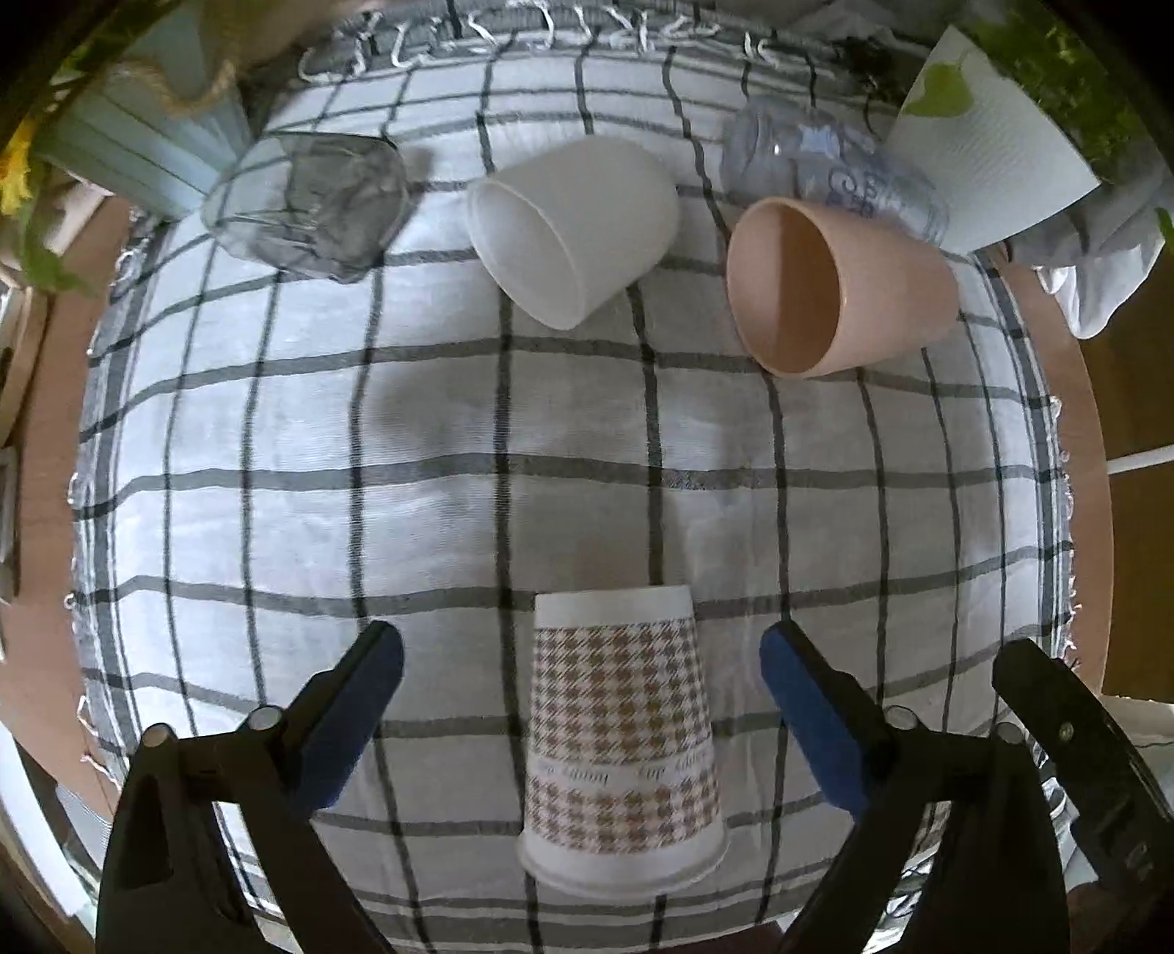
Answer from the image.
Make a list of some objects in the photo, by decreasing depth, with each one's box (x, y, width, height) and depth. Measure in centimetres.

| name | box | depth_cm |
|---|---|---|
| checkered tablecloth | [73, 10, 998, 942] | 16.3 |
| pink plastic cup | [726, 197, 233, 179] | 15.7 |
| clear plastic cup | [721, 96, 228, 148] | 14.1 |
| gray transparent cup | [201, 132, 207, 151] | 12.7 |
| white plastic cup | [467, 136, 212, 194] | 12.0 |
| brown checkered paper cup | [519, 586, 207, 314] | 10.2 |

